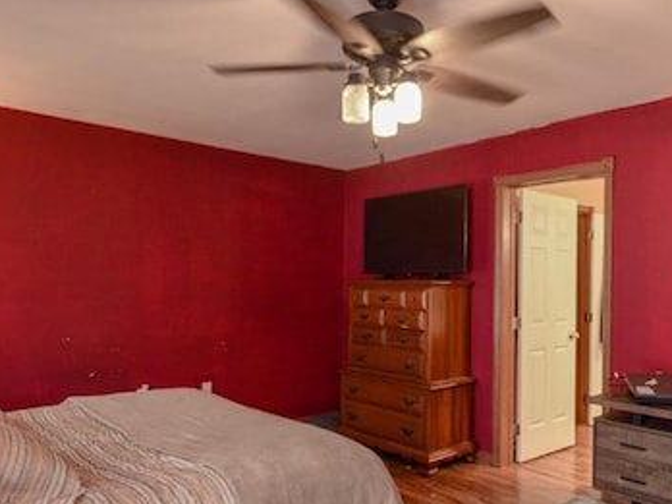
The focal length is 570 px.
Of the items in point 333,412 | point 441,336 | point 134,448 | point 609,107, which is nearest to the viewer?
point 134,448

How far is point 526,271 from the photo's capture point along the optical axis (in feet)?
13.7

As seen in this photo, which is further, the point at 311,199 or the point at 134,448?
the point at 311,199

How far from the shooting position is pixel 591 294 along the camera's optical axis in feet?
16.7

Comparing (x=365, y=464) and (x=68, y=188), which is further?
(x=68, y=188)

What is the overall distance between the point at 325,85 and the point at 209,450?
79.7 inches

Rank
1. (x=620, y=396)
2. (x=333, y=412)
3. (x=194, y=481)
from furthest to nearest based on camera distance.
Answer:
(x=333, y=412) > (x=620, y=396) > (x=194, y=481)

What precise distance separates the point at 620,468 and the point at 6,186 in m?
4.00

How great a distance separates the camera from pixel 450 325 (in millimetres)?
4197

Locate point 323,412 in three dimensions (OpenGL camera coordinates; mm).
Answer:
(-100, -1495, -5196)

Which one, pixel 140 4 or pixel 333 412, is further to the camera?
pixel 333 412

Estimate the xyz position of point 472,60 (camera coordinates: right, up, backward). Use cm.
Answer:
(68, 93, -285)

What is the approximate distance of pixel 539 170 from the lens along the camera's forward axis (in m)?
3.93

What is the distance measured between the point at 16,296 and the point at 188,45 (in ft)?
7.03

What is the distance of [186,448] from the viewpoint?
2269 millimetres

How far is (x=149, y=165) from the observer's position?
4415mm

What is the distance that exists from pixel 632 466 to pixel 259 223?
3.37 meters

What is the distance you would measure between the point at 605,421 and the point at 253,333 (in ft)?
9.61

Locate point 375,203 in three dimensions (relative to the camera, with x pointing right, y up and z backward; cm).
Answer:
(35, 40, -485)

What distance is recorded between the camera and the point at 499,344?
13.5 feet

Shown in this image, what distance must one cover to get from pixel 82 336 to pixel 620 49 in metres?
3.71

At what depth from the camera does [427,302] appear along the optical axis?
4.05 meters

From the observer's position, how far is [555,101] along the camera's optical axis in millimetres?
3404
